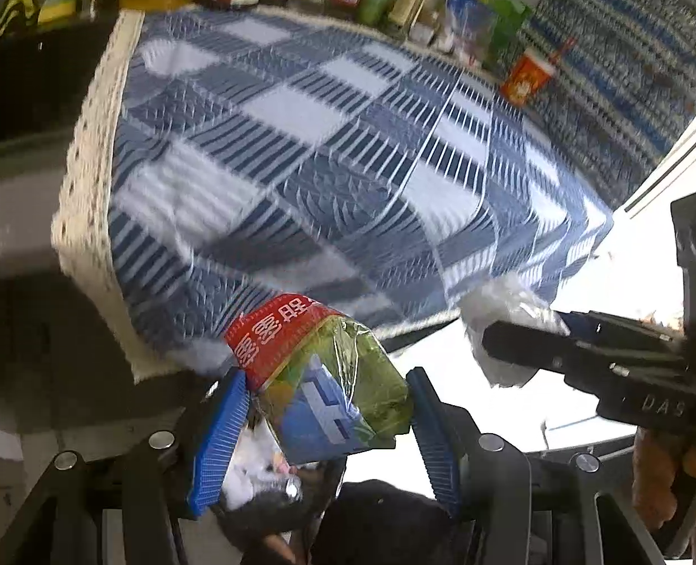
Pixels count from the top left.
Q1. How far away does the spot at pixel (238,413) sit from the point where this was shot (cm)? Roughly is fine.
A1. 10 cm

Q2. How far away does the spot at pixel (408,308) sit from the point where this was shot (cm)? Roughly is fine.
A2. 48 cm

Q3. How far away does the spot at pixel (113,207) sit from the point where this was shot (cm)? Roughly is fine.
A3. 16 cm

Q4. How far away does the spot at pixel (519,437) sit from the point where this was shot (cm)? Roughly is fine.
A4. 126 cm

